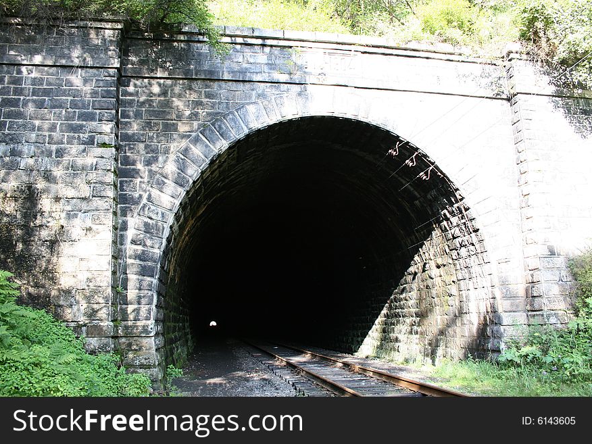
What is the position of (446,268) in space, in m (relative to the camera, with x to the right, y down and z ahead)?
(3.04, 0.94, 9.88)

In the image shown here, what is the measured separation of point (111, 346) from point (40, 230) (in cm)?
197

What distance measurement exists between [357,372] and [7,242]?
6.54 meters

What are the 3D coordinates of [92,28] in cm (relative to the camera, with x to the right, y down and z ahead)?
(-326, -310, 782)

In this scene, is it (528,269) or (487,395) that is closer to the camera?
(487,395)

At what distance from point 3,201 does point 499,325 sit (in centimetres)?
816

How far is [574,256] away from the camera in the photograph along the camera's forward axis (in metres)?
8.55

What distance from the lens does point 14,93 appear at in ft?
24.7

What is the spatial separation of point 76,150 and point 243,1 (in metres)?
6.03

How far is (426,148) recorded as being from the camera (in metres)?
8.95

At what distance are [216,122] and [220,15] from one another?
2.55 metres

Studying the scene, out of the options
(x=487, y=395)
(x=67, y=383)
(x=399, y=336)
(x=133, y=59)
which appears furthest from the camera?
(x=399, y=336)

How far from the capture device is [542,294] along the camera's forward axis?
27.3 ft

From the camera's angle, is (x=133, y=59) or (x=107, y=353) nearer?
(x=107, y=353)

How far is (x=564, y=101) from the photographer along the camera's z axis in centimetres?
931

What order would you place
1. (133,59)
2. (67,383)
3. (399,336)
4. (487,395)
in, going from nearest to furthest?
(67,383), (487,395), (133,59), (399,336)

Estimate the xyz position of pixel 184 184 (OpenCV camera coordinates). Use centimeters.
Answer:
(-179, -60, 789)

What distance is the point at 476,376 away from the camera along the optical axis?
795cm

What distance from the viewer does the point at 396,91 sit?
9.04 metres

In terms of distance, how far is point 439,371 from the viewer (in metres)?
9.00

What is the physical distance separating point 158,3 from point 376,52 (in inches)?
154
